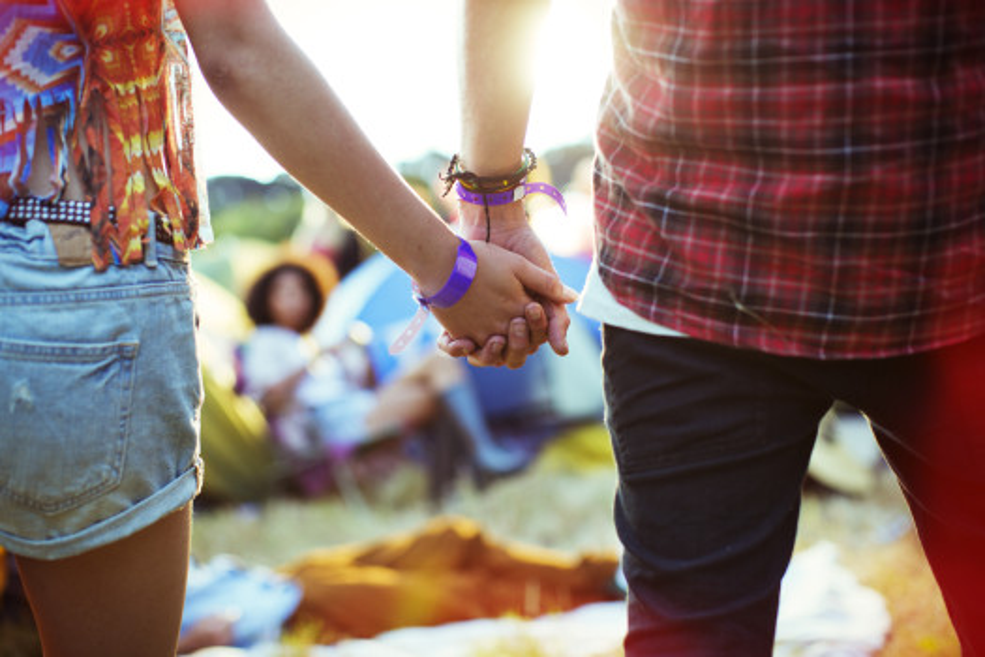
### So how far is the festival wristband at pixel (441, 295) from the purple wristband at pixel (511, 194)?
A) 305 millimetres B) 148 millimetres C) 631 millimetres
B

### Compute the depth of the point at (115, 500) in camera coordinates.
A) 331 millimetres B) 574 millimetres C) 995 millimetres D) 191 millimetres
C

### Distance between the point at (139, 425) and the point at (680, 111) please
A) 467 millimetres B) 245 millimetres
A

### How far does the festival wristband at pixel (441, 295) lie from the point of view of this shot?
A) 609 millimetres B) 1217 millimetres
B

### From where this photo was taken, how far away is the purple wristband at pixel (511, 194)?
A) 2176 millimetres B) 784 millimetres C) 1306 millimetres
C

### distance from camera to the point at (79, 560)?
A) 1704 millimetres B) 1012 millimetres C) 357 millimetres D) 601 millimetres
B

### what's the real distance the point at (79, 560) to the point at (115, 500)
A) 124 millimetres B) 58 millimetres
B

